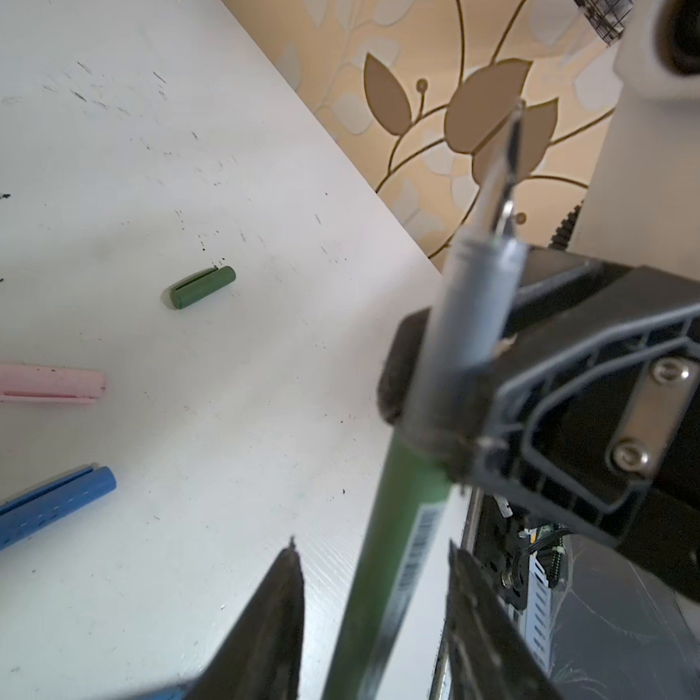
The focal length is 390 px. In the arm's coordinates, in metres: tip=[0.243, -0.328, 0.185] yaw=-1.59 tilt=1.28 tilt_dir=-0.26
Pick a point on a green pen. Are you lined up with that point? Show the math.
Green pen: pixel (400, 532)
Where the gripper would land, going straight down: (153, 654)
Error right in the image ≈ -0.021 m, after correcting for the viewing angle (in raw pixels, the point is right of the landing spot)
Error up in the image ≈ -0.003 m
Image right, in the arm's axes = (cos(yaw), sin(yaw)) = (cos(-1.59), sin(-1.59)) = (-0.019, -1.000)
Image up, in the arm's axes = (-sin(yaw), cos(yaw)) = (1.000, -0.019)
Move = error right · image right + error up · image up = -0.021 · (-0.019, -1.000) + (-0.003) · (1.000, -0.019) = (-0.003, 0.021) m
Goal = tip + move = (0.243, -0.328) + (-0.003, 0.021) = (0.240, -0.307) m
Distance to move = √((-0.003)² + 0.021²) = 0.021 m
Lined up (within 0.02 m)? 0.021 ≥ 0.02, so no
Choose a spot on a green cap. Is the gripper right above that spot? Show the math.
Green cap: pixel (202, 287)
Where the gripper would land, going straight down: (153, 654)
Error right in the image ≈ -0.045 m, after correcting for the viewing angle (in raw pixels, the point is right of the landing spot)
Error up in the image ≈ 0.206 m
Image right, in the arm's axes = (cos(yaw), sin(yaw)) = (cos(-1.59), sin(-1.59)) = (-0.019, -1.000)
Image up, in the arm's axes = (-sin(yaw), cos(yaw)) = (1.000, -0.019)
Move = error right · image right + error up · image up = -0.045 · (-0.019, -1.000) + 0.206 · (1.000, -0.019) = (0.207, 0.041) m
Goal = tip + move = (0.243, -0.328) + (0.207, 0.041) = (0.450, -0.287) m
Distance to move = √(0.207² + 0.041²) = 0.211 m
Lined up (within 0.02 m)? 0.211 ≥ 0.02, so no
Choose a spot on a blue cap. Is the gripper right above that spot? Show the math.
Blue cap: pixel (38, 515)
Where the gripper would land, going straight down: (153, 654)
Error right in the image ≈ -0.071 m
Error up in the image ≈ 0.044 m
Image right, in the arm's axes = (cos(yaw), sin(yaw)) = (cos(-1.59), sin(-1.59)) = (-0.019, -1.000)
Image up, in the arm's axes = (-sin(yaw), cos(yaw)) = (1.000, -0.019)
Move = error right · image right + error up · image up = -0.071 · (-0.019, -1.000) + 0.044 · (1.000, -0.019) = (0.045, 0.070) m
Goal = tip + move = (0.243, -0.328) + (0.045, 0.070) = (0.288, -0.258) m
Distance to move = √(0.045² + 0.070²) = 0.083 m
Lined up (within 0.02 m)? 0.083 ≥ 0.02, so no
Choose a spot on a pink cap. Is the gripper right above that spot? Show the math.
Pink cap: pixel (35, 382)
Where the gripper would land, going straight down: (153, 654)
Error right in the image ≈ -0.100 m
Error up in the image ≈ 0.103 m
Image right, in the arm's axes = (cos(yaw), sin(yaw)) = (cos(-1.59), sin(-1.59)) = (-0.019, -1.000)
Image up, in the arm's axes = (-sin(yaw), cos(yaw)) = (1.000, -0.019)
Move = error right · image right + error up · image up = -0.100 · (-0.019, -1.000) + 0.103 · (1.000, -0.019) = (0.105, 0.098) m
Goal = tip + move = (0.243, -0.328) + (0.105, 0.098) = (0.348, -0.230) m
Distance to move = √(0.105² + 0.098²) = 0.144 m
Lined up (within 0.02 m)? 0.144 ≥ 0.02, so no
